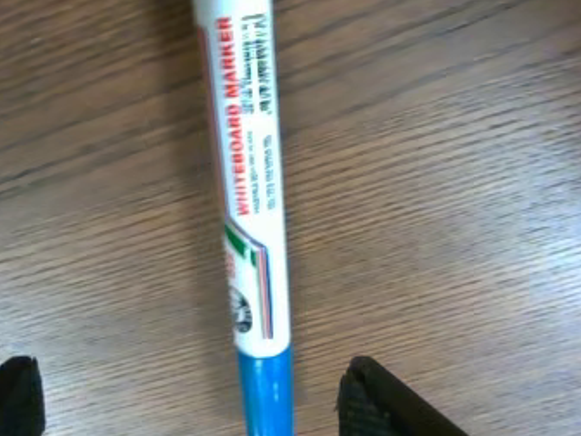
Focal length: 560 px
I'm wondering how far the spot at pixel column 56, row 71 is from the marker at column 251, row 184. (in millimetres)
About 52 millimetres, straight-line.
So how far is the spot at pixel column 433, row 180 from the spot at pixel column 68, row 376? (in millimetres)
~116 millimetres
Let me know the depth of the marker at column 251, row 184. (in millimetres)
Approximately 126 millimetres.
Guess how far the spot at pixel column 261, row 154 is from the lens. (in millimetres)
Its depth is about 124 millimetres.
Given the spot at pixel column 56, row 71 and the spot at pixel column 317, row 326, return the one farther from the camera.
The spot at pixel column 317, row 326 is more distant.
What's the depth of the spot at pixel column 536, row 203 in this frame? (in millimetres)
It's 161 millimetres away.
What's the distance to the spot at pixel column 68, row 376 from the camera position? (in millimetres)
The depth is 159 millimetres.
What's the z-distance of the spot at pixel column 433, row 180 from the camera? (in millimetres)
I'd say 152 millimetres.
